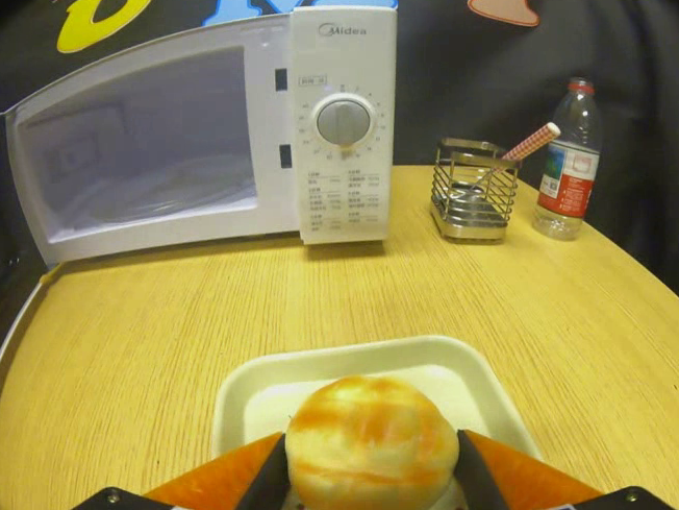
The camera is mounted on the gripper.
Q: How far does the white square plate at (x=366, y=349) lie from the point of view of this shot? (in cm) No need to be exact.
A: Roughly 18 cm.
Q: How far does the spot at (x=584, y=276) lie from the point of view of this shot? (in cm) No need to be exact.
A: Roughly 26 cm.
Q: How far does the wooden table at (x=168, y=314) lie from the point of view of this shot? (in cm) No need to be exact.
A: Roughly 24 cm.
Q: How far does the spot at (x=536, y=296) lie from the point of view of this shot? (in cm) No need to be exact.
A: Roughly 24 cm.
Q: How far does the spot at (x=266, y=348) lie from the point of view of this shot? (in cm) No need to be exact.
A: Roughly 21 cm.
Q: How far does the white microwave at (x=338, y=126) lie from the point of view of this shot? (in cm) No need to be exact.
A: Roughly 23 cm.
